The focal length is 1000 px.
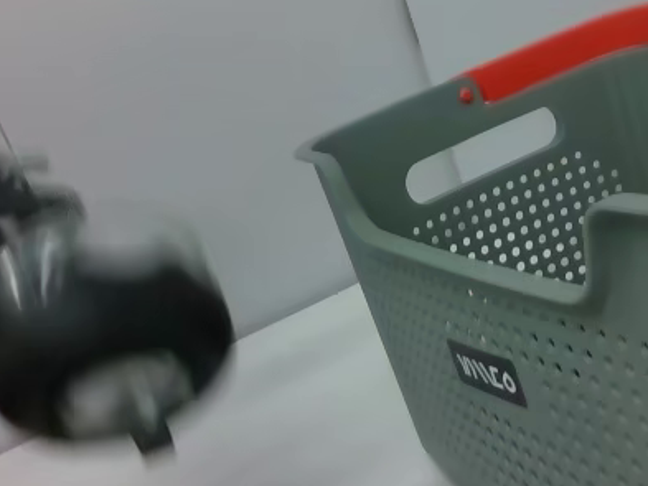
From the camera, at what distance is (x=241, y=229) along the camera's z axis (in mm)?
910

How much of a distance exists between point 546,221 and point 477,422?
20.8 centimetres

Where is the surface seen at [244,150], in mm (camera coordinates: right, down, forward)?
(-71, -83, 901)

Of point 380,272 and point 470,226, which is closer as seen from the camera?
point 380,272

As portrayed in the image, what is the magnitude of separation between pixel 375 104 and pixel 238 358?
0.887 feet

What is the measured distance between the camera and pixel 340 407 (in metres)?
0.697

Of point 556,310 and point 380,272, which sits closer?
point 556,310

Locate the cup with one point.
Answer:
(93, 340)

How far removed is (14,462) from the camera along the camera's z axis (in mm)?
820

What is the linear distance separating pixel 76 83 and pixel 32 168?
79 mm

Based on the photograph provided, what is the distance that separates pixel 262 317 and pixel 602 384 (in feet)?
1.965

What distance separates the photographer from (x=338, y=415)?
68.7 centimetres

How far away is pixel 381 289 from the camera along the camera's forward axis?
1.677ft

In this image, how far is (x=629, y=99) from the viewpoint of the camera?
2.045 feet

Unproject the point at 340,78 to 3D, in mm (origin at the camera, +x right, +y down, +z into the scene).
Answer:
(15, -153, 920)

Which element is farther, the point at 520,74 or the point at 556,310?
the point at 520,74

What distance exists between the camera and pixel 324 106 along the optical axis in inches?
36.17

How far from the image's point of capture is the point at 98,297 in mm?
367
